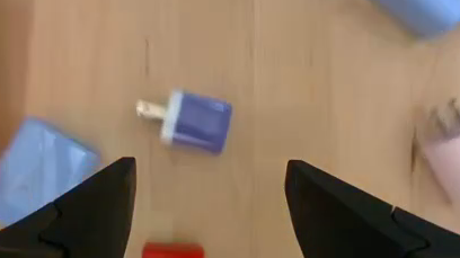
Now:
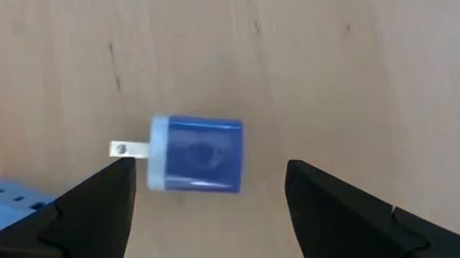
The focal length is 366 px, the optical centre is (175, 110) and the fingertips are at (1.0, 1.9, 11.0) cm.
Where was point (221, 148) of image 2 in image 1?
[215, 121]
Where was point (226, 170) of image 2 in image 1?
[215, 137]
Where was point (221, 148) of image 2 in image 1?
[215, 120]
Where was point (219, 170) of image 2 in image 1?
[210, 136]
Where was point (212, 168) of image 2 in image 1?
[206, 133]
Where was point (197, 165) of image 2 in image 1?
[197, 129]
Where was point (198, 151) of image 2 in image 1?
[199, 119]
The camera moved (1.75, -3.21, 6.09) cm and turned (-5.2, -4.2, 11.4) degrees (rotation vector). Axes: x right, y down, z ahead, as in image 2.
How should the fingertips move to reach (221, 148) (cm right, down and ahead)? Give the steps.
In image 1: (215, 121)
Lens distortion: small
With the camera's turn undone = (215, 121) rotated by (5.2, 4.2, -11.4) degrees = (240, 77)
Disparity in y = 77 - 148 = -71 px
Pixels from centre = 77 - 110 = -33 px
Depth = (focal length * move down - pixels from centre * move ahead) / disparity = (366 * (-3.21) - (-33) * 6.09) / (-71) = (-1174.86 - (-200.97)) / (-71) = -973.89 / (-71) = 13.7 cm
Right of the camera = (x - centre x) * depth / focal length = (221 - 175) * 13.7 / 366 = 1.7 cm
Down from the camera = (y - centre y) * depth / focal length = (148 - 110) * 13.7 / 366 = 1.4 cm
From the fingertips = (right, down, depth) - fingertips = (1.7, 1.4, 13.7) - (1.0, 1.9, 11.0) = (0.7, -0.5, 2.7) cm
Would closing now pinch that exact spot? no
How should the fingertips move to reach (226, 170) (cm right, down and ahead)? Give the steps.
In image 1: (215, 137)
Lens distortion: small
With the camera's turn undone = (215, 137) rotated by (5.2, 4.2, -11.4) degrees = (243, 93)
Disparity in y = 93 - 170 = -77 px
Pixels from centre = 93 - 110 = -17 px
Depth = (focal length * move down - pixels from centre * move ahead) / disparity = (366 * (-3.21) - (-17) * 6.09) / (-77) = (-1174.86 - (-103.53)) / (-77) = -1071.33 / (-77) = 13.9 cm
Right of the camera = (x - centre x) * depth / focal length = (226 - 175) * 13.9 / 366 = 1.9 cm
Down from the camera = (y - centre y) * depth / focal length = (170 - 110) * 13.9 / 366 = 2.3 cm
From the fingertips = (right, down, depth) - fingertips = (1.9, 2.3, 13.9) - (1.0, 1.9, 11.0) = (0.9, 0.4, 2.9) cm
Would closing now pinch that exact spot? no
